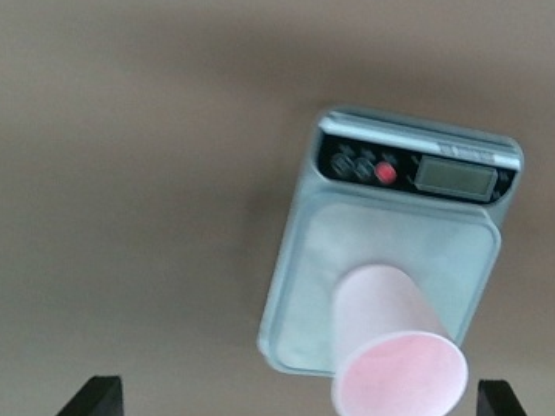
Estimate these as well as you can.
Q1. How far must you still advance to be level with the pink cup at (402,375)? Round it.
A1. 0.16m

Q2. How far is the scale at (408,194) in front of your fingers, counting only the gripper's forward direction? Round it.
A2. 0.23m

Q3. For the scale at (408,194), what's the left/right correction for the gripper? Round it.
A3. 0.05m right

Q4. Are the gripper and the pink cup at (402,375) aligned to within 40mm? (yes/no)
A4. no

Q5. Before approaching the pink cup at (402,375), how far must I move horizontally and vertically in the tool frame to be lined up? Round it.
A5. 0.04m right, 0.07m down

